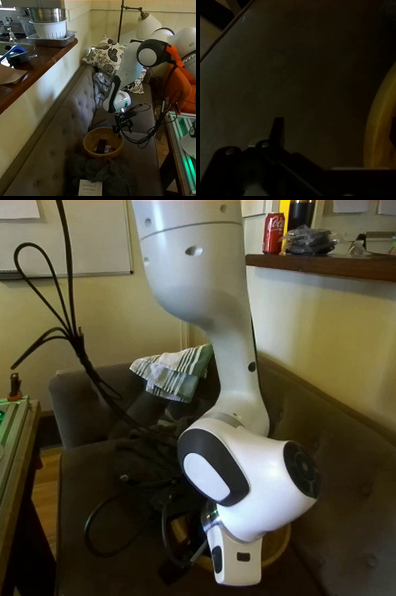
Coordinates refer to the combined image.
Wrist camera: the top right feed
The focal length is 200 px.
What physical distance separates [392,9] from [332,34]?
93 mm

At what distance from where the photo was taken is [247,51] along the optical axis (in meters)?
0.318

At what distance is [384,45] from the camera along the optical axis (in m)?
0.291

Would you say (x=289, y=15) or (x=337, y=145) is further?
(x=289, y=15)

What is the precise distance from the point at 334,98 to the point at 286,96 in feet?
0.225

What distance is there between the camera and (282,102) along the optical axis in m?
0.291

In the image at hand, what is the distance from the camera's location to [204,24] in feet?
3.204

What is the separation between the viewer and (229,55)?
321 mm

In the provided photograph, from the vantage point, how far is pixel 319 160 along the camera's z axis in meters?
0.267

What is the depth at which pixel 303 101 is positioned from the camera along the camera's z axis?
28.8cm

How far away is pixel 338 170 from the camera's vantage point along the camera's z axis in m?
0.096

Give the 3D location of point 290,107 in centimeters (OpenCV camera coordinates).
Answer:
(-1.1, 1.3, 28.8)

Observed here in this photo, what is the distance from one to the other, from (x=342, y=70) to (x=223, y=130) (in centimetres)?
19.5

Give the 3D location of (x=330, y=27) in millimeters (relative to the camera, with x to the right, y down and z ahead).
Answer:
(51, -109, 308)

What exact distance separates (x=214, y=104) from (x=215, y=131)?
0.135 feet

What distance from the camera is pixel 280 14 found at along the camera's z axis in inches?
12.80

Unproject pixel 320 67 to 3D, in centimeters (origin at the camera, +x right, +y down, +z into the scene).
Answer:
(3.3, -4.6, 29.6)

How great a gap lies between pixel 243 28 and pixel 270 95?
12.5 cm

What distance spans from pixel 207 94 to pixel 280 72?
118 millimetres

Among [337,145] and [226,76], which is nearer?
[337,145]
